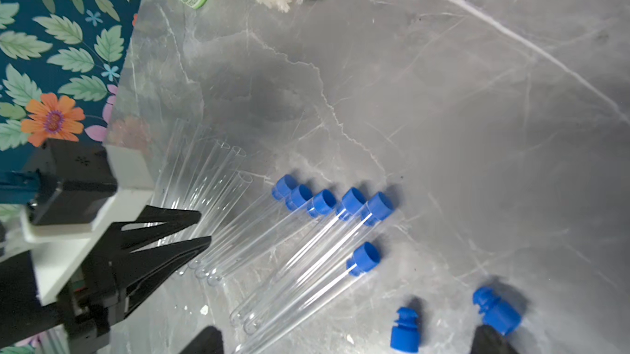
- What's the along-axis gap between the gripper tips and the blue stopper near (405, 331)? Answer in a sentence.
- Measured along the approach axis, the fingertips are short of the blue stopper near (405, 331) by 2.1 inches.
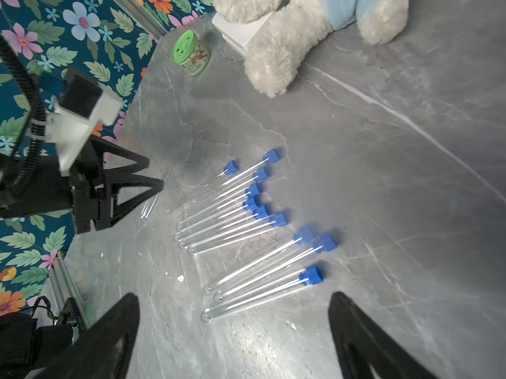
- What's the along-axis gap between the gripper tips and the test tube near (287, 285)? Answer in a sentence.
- Measured along the approach axis, the fingertips are short of the test tube near (287, 285) by 3.8 inches.
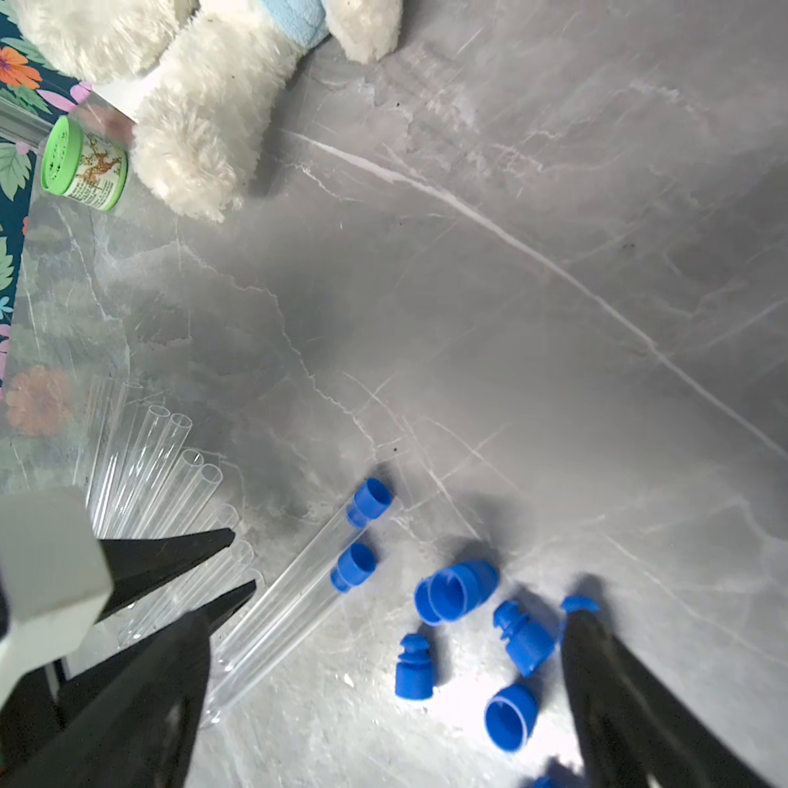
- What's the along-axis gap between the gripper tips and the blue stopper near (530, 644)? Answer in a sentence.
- Measured along the approach axis, the fingertips are short of the blue stopper near (530, 644) by 1.5 inches.
